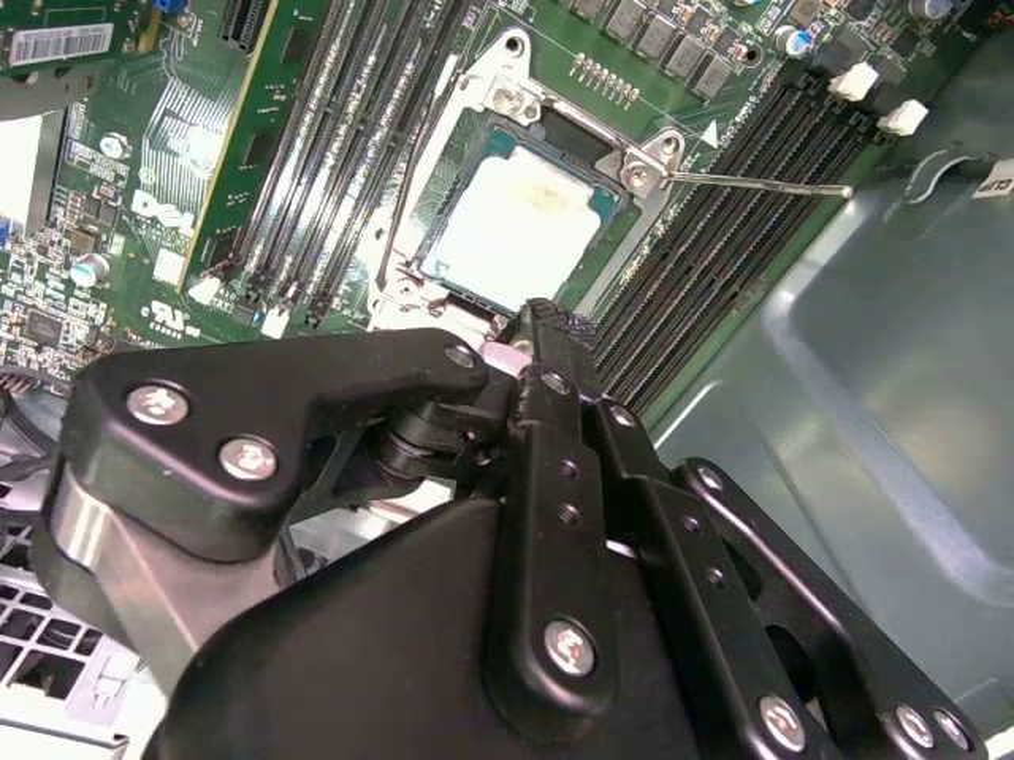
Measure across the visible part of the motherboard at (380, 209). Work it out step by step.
True span ≈ 25.7 cm
Endpoints: (49, 209), (837, 209)
Span in pixels = 837 - 49 = 788 px
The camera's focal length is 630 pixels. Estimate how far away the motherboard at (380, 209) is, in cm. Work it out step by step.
Distance = focal length × true span / span in pixels = 630 × 25.7 / 788 = 20.5 cm
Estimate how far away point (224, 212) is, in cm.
17.9
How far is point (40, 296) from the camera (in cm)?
21.6
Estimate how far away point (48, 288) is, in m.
0.215
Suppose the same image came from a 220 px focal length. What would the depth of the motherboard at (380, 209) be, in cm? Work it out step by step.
Distance = focal length × true span / span in pixels = 220 × 25.7 / 788 = 7.2 cm
